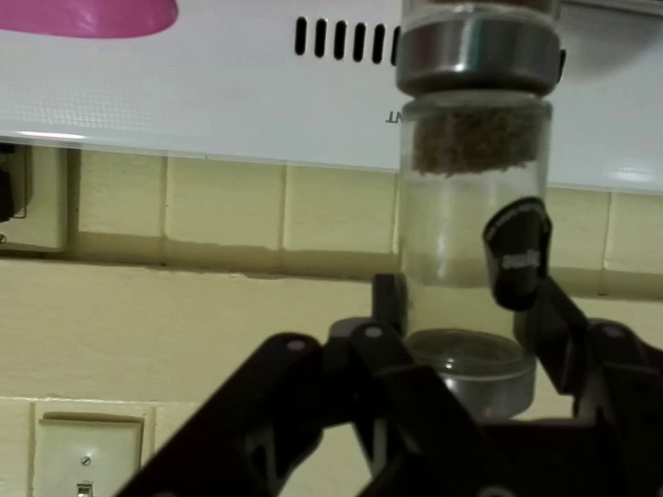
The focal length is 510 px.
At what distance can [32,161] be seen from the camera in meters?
0.354

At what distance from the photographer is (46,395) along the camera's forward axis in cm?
36.1

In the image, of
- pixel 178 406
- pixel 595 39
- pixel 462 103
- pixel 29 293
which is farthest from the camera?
pixel 178 406

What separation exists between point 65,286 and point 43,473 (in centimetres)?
14.1

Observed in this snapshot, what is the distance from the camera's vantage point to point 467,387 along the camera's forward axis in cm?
14.6

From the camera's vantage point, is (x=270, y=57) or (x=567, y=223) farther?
(x=567, y=223)

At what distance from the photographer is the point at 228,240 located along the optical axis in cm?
37.2

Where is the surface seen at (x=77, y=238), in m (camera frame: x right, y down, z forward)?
(-0.178, -0.007, 0.370)

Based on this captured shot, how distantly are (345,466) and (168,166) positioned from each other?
0.848ft

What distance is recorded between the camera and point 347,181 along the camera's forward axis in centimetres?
36.9

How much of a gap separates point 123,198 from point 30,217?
0.196ft

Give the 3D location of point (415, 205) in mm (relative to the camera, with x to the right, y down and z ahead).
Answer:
(26, -13, 153)

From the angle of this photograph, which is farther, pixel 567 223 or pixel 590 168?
pixel 567 223

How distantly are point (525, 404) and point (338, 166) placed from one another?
8.23 inches

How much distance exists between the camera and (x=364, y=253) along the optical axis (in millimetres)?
375

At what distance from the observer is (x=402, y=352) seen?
0.376ft

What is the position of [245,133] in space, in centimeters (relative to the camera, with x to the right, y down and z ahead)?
(-5.1, -6.9, 30.8)

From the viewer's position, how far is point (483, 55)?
135 mm

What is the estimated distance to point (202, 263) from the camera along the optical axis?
0.374m

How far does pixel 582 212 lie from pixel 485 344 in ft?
0.904

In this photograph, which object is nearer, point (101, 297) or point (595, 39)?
point (595, 39)

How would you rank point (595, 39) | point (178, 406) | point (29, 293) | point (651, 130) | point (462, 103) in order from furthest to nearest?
point (178, 406), point (29, 293), point (651, 130), point (595, 39), point (462, 103)

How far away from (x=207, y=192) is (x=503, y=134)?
0.876 ft
